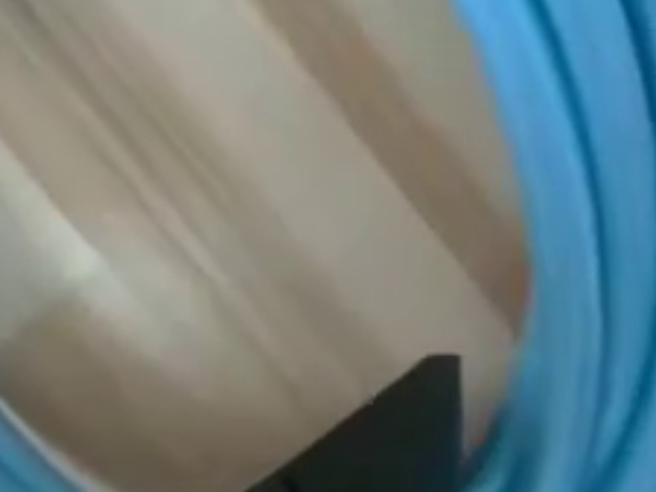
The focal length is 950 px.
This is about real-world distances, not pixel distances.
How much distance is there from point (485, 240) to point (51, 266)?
0.223ft

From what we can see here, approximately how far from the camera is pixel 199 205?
5.26 inches

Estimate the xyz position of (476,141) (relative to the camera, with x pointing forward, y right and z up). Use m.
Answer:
(0.112, 0.018, 0.013)

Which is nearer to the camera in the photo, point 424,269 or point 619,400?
point 619,400

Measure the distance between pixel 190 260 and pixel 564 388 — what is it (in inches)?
2.39

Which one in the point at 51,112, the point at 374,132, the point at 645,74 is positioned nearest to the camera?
the point at 645,74

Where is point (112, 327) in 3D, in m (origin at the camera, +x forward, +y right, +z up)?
(0.150, -0.031, -0.012)

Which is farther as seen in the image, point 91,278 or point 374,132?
point 91,278

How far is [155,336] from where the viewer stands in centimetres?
14.7

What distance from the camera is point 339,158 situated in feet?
0.398

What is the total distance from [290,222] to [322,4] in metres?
0.030

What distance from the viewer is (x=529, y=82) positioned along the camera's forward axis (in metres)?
0.089

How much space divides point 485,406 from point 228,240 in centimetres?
4.2

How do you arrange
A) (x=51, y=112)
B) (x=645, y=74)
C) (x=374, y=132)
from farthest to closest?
(x=51, y=112)
(x=374, y=132)
(x=645, y=74)

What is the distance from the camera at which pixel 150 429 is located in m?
0.155

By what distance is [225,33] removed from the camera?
0.121 metres

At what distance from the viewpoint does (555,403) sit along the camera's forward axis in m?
0.099

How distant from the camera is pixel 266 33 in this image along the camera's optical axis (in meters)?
0.119

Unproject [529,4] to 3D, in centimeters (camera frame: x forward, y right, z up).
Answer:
(8.7, 1.9, 2.3)

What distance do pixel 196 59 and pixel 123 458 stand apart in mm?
69

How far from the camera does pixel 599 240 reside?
3.66 inches

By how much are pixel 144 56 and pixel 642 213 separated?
6.9 cm
